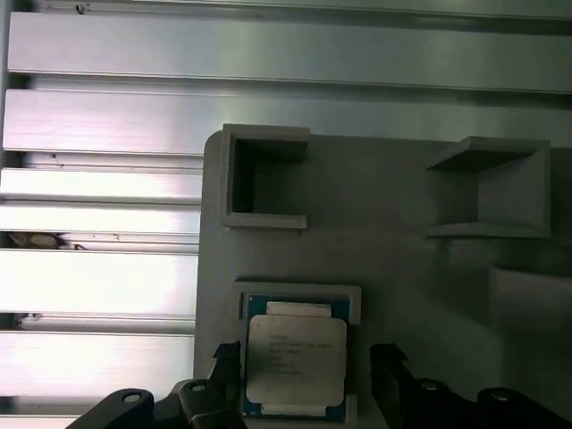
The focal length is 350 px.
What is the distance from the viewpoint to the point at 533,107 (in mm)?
182

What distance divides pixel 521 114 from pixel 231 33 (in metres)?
0.155

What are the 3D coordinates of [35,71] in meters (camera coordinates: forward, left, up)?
(0.175, 0.125, 0.074)

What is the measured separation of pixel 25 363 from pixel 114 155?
0.110m

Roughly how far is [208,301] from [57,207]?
89 millimetres

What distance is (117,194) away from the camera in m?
0.175

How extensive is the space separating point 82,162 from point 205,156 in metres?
0.063

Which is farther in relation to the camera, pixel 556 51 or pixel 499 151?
pixel 556 51

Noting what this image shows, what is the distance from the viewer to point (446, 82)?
0.181m

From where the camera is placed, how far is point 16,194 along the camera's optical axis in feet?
0.570

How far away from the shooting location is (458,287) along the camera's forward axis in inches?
6.70

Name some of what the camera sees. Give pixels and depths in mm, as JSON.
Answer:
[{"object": "fixture plate", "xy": [394, 259], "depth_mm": 170}]

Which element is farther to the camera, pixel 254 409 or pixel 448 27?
pixel 448 27

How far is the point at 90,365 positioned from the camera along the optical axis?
170mm

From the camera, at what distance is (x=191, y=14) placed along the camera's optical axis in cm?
17.9

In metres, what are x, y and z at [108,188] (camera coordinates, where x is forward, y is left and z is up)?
(0.175, 0.088, 0.015)

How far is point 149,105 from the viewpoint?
0.579ft
